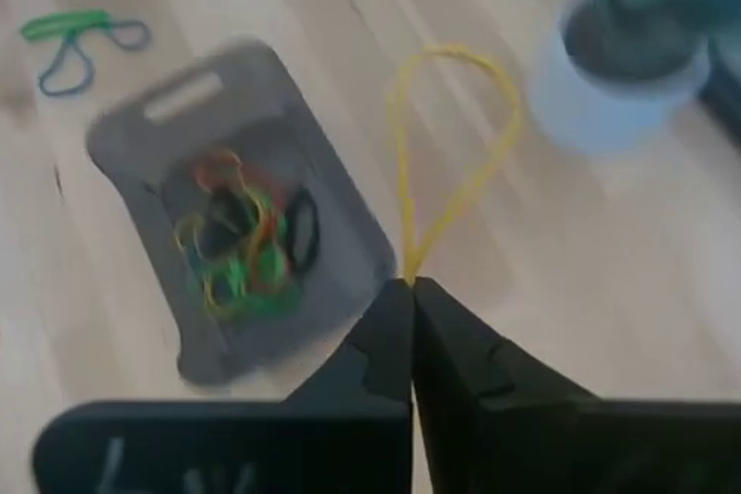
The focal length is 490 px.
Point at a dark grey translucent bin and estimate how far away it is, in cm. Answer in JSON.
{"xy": [249, 115], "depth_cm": 37.6}
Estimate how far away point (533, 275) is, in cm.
34.6
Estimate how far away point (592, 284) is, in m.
0.34
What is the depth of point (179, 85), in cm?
32.0
